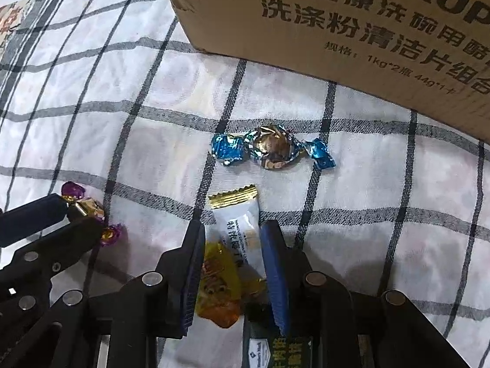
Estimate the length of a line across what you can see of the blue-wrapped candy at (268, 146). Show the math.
Actual span ~ 6.0 cm
Edge pixels: (210, 146), (326, 146)
Span in pixels = 326 - 210 = 116 px
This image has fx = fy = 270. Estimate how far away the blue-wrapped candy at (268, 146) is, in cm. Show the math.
Depth = focal length * actual span / span in pixels = 270 * 6.0 / 116 = 14.0 cm
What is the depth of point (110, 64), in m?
0.184
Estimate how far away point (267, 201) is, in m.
0.141
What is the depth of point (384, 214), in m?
0.128
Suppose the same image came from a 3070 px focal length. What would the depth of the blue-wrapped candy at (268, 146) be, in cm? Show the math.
Depth = focal length * actual span / span in pixels = 3070 * 6.0 / 116 = 158.8 cm
